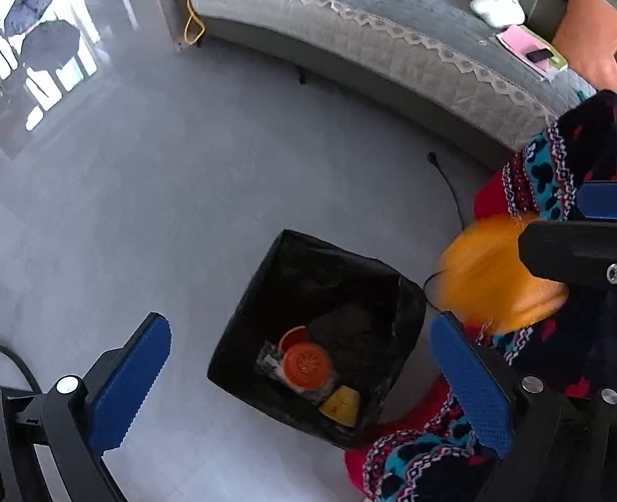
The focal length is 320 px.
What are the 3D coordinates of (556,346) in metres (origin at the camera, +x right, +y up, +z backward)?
(0.285, -0.114, -0.274)

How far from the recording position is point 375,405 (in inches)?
19.84

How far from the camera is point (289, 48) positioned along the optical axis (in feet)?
2.815

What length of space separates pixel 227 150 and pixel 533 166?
84.8cm

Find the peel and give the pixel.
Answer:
(488, 278)

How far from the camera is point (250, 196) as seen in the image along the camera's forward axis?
87.6cm

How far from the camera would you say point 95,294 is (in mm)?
758

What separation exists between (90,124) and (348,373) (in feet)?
4.489

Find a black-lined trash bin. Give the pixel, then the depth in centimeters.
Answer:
(249, 319), 55.8 centimeters

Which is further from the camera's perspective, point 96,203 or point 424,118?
point 96,203

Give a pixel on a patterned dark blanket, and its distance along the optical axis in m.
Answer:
[560, 174], 0.439 m

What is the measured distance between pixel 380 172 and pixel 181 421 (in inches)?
33.53

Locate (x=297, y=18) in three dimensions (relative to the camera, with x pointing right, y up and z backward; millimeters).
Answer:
(-29, 651, -724)

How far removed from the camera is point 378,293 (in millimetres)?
618

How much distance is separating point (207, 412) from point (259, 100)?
0.992 metres

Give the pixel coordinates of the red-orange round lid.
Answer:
(307, 362)

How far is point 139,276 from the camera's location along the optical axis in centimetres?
78.0

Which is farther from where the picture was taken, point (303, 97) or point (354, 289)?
point (303, 97)

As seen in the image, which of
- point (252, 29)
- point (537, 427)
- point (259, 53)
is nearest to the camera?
point (537, 427)

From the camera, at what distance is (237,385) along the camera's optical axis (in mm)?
538

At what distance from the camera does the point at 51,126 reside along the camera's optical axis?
1100 millimetres

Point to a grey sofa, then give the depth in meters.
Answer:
(379, 18), 0.620 meters
